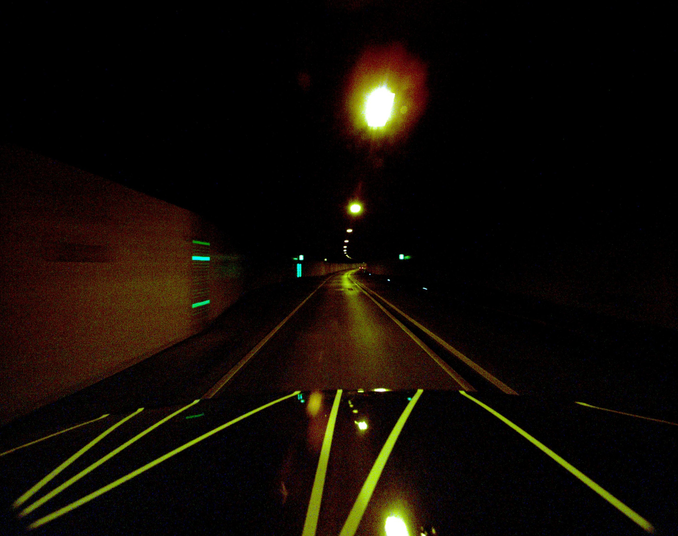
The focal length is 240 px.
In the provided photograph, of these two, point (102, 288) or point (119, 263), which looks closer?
point (102, 288)

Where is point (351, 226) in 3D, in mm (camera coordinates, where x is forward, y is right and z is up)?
(19099, 931, 3522)

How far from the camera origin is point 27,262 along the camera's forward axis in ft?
7.69

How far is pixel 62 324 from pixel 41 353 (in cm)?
32

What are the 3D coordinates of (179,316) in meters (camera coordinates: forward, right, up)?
(4.57, -3.08, -0.88)

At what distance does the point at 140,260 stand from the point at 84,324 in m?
1.15

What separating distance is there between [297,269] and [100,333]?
27.8m

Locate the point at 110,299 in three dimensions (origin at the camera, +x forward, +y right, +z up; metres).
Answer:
(3.20, -3.08, -0.38)

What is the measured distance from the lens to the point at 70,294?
271 cm

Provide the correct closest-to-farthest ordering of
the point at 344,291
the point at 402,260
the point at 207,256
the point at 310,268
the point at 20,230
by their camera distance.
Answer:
the point at 20,230
the point at 207,256
the point at 344,291
the point at 402,260
the point at 310,268

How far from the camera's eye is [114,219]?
325 cm

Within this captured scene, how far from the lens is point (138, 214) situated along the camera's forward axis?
365cm

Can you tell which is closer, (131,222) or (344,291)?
(131,222)

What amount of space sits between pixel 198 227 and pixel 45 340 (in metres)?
3.17

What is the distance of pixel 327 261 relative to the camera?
166 feet

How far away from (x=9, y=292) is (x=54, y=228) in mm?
739

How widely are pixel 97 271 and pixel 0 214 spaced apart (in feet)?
3.31

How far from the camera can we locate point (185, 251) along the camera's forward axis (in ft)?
15.5

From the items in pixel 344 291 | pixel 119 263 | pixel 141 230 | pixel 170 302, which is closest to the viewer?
pixel 119 263

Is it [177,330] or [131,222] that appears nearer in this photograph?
[131,222]

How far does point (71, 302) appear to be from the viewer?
2.72 metres

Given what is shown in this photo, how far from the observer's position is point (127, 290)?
135 inches

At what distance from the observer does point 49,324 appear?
2.51 metres
